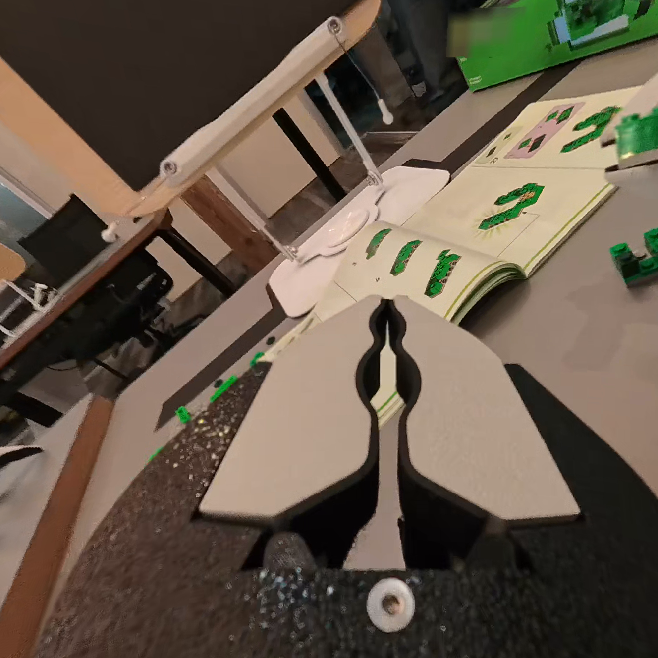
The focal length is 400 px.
So how far away from us is the green set box at (580, 22) in this picture?

35.9 centimetres

How far does the spot at (210, 137) lie from the point of view of this shot?

36.3 centimetres

Estimate, in the real 3D scene, the distance from the open instruction booklet at (503, 222) to the spot at (192, 534).

29.0 centimetres

